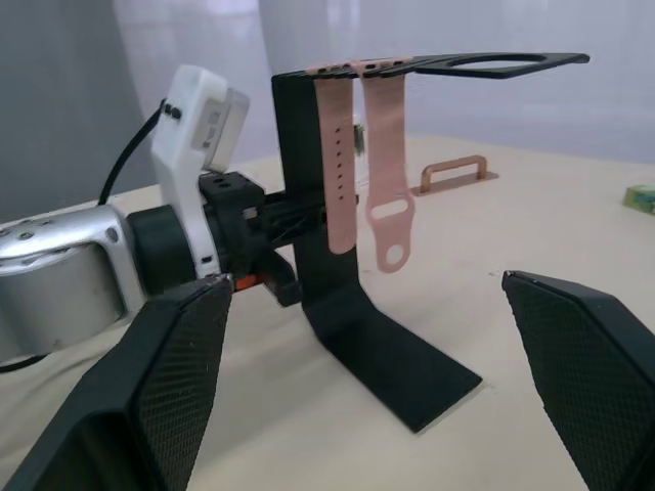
Does the camera see point x=579, y=388 from a shorter distance than point x=420, y=375? Reply YES or NO.
YES
Straight-line distance, point x=465, y=161 to point x=420, y=375? (Unit: mm) Just the number.
377
how far away is point x=317, y=146 from the camera in this shot
(Unit: mm) Just the number.
215
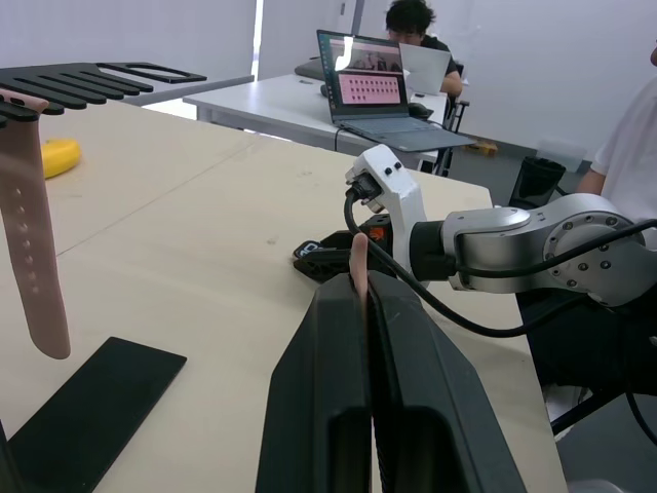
Does the camera see point x=15, y=72 from a shorter distance than point x=161, y=326? Reply YES or NO.
YES
Straight-line distance, point x=161, y=326 to point x=45, y=81? (Unit: mm) Just the number.
191
how far away is point x=622, y=258 from the camera in this shot
(Unit: mm) Just the number.
260
